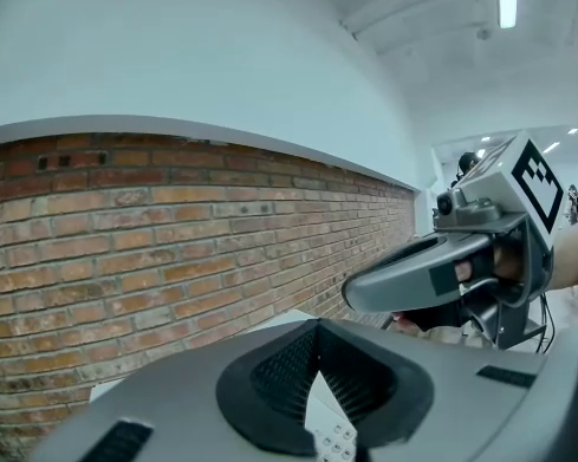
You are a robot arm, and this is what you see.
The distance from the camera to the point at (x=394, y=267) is 0.099 metres.
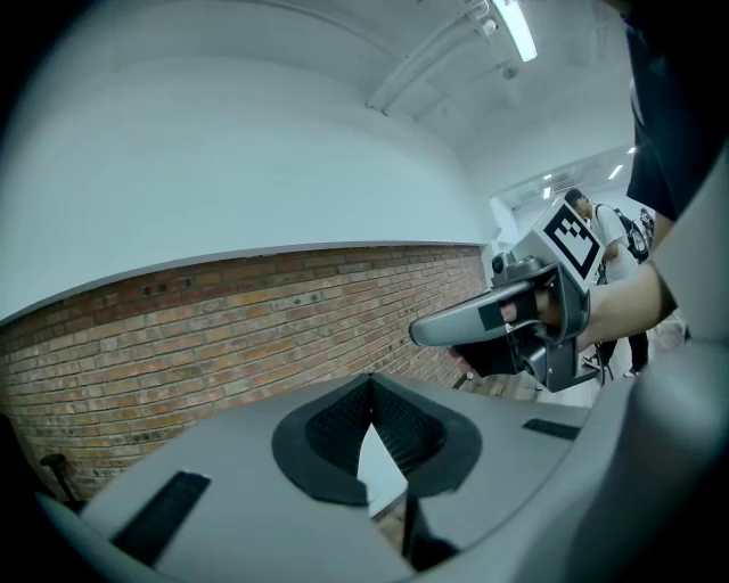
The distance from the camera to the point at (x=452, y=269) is 1.647 metres.
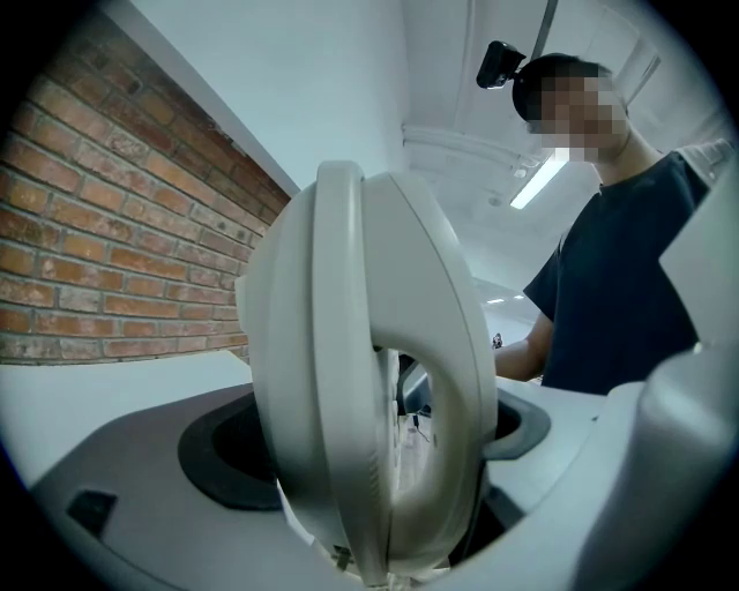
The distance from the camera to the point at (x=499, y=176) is 1.560 metres.
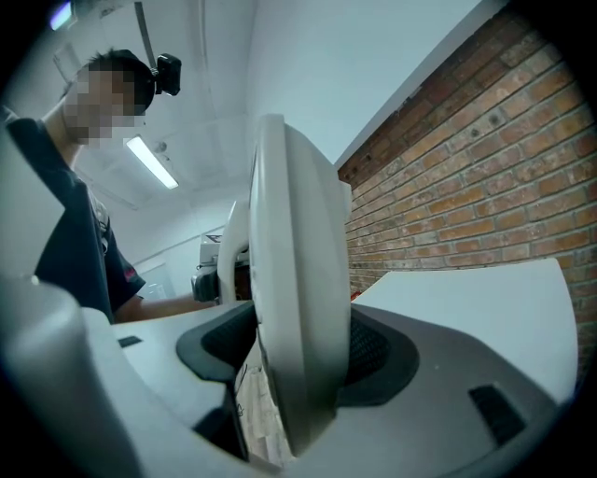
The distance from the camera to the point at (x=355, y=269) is 1.074 metres.
